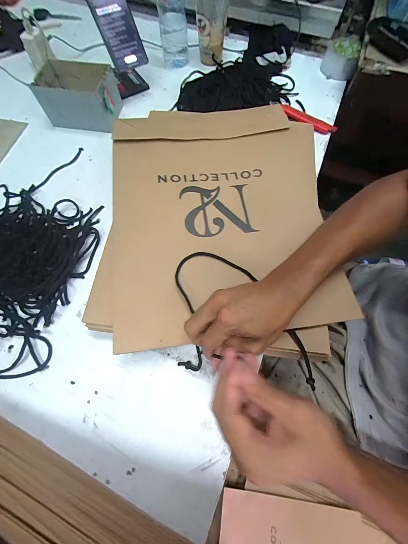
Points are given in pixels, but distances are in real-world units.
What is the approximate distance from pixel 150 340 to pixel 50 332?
169 mm

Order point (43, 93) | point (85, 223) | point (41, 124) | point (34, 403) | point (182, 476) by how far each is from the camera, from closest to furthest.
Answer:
1. point (182, 476)
2. point (34, 403)
3. point (85, 223)
4. point (43, 93)
5. point (41, 124)

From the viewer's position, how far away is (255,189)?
400 mm

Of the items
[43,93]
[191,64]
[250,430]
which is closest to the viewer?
[250,430]

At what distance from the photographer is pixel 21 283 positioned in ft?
1.181

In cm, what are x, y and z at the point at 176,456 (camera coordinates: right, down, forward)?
(-3.4, 23.1, 29.1)

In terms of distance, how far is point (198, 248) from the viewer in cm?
35.1

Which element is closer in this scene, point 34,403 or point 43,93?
point 34,403

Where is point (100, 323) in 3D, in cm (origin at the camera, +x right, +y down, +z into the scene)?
(-14.1, 6.9, 31.5)

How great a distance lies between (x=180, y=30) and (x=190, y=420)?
82.1 cm

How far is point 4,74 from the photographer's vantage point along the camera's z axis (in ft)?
1.980

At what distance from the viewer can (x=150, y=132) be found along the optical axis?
1.381 feet

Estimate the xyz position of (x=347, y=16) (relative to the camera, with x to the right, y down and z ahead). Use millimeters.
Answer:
(358, -636, 570)

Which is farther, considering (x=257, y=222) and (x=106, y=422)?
(x=257, y=222)

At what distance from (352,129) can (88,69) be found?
2.126ft

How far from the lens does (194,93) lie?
1.725 ft

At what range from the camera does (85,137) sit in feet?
1.668

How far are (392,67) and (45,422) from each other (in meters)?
0.862

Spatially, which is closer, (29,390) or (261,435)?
(261,435)

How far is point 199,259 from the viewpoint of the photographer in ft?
1.138

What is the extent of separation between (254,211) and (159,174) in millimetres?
176

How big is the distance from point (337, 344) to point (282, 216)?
24.0 centimetres

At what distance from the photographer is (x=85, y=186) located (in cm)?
45.8
